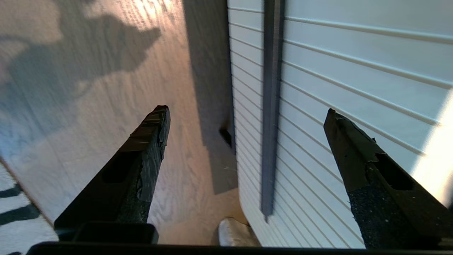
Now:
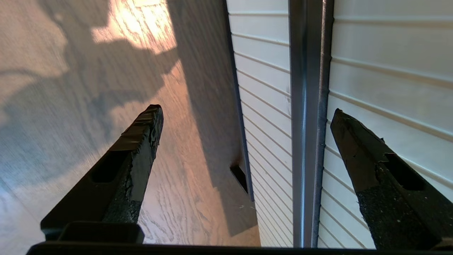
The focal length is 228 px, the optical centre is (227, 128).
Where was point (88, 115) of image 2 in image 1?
[107, 66]
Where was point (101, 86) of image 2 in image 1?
[120, 43]
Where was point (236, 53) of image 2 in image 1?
[231, 23]
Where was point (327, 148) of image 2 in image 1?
[283, 82]
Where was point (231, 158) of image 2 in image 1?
[221, 121]
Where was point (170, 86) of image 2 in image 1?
[175, 51]
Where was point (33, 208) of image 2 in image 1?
[53, 141]
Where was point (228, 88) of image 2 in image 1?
[223, 59]
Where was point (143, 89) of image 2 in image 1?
[153, 51]
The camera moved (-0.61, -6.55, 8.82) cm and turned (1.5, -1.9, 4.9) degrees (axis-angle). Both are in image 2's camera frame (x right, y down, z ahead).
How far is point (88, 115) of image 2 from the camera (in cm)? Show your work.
Match in image 1: (107, 66)
Lens distortion: small
Without the rotation = (107, 66) rotated by (-1.5, 1.9, -4.9) degrees = (113, 83)
Parallax in y = 83 - 115 = -32 px
Pixels from centre = 83 - 128 = -45 px
Depth = (focal length * move down - pixels from centre * move ahead) / parallax = (228 * (-6.55) - (-45) * 8.82) / (-32) = (-1493.4 - (-396.9)) / (-32) = -1096.5 / (-32) = 34.3 cm
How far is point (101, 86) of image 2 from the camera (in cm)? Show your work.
Match in image 1: (120, 43)
Lens distortion: small
Without the rotation = (120, 43) rotated by (-1.5, 1.9, -4.9) degrees = (124, 60)
Parallax in y = 60 - 86 = -26 px
Pixels from centre = 60 - 128 = -68 px
Depth = (focal length * move down - pixels from centre * move ahead) / parallax = (228 * (-6.55) - (-68) * 8.82) / (-26) = (-1493.4 - (-599.76)) / (-26) = -893.64 / (-26) = 34.4 cm
